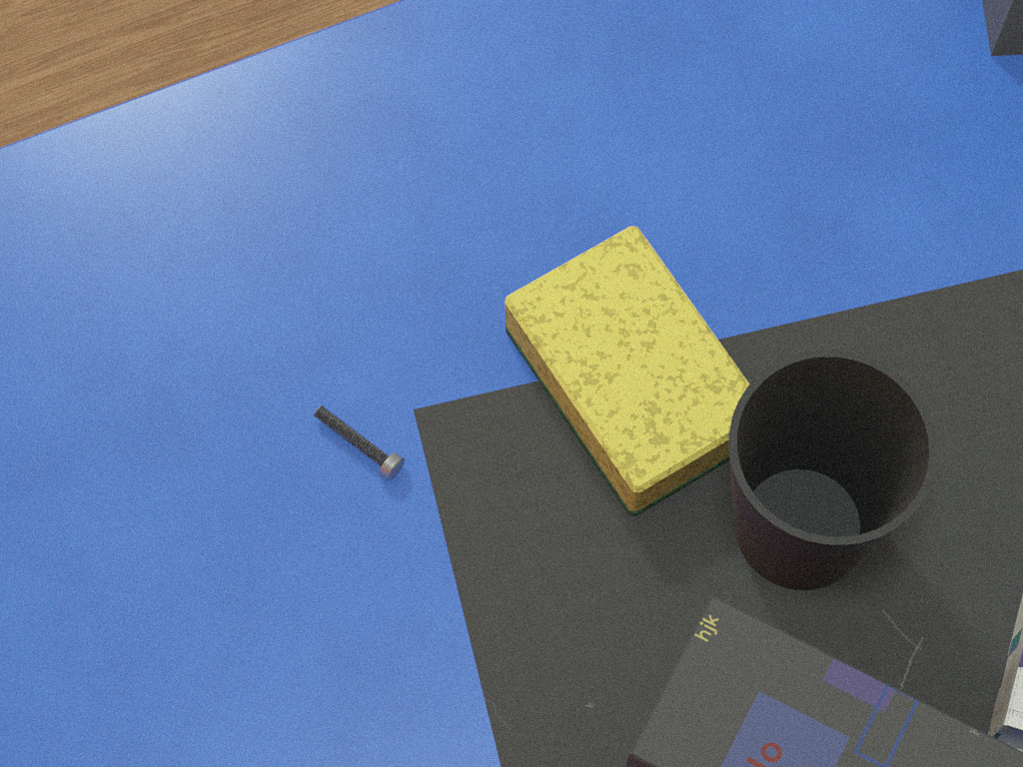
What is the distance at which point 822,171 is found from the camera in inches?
37.07

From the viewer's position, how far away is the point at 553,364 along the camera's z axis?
871 millimetres

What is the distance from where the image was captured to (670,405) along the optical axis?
2.836ft

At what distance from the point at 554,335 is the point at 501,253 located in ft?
0.22

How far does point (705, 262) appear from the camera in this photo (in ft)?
3.04

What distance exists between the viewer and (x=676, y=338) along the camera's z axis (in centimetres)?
87.5

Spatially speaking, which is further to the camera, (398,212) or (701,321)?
(398,212)

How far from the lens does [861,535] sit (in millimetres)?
777

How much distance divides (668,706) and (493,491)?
0.24m

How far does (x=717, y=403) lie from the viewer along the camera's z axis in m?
0.86

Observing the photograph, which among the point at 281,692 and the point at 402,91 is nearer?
the point at 281,692

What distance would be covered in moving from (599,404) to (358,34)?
221mm

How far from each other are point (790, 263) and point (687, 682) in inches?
12.00

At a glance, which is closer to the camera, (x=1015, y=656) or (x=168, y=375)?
(x=1015, y=656)

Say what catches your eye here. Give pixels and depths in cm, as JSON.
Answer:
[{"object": "sponge", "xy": [629, 368], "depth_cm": 87.0}]

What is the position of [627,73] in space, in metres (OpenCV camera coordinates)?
(0.052, -0.138, 0.960)

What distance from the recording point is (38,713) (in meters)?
0.85

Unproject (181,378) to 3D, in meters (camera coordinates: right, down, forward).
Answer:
(-0.139, -0.002, 0.906)
